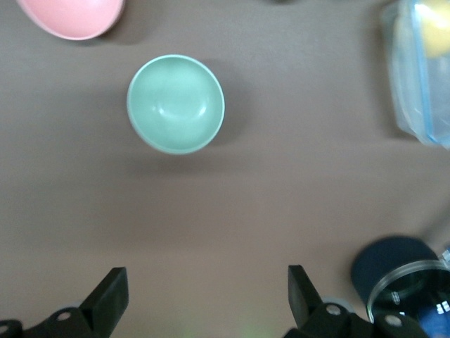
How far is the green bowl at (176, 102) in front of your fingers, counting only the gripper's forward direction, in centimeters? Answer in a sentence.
Along where the gripper points, the separation between its tips and the green bowl at (176, 102) is 27.7 centimeters.
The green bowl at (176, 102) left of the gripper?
yes
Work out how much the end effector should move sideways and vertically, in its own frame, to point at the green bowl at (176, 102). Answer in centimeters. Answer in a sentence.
It's 6.5 centimeters to the left and 13.4 centimeters up in the gripper's frame.
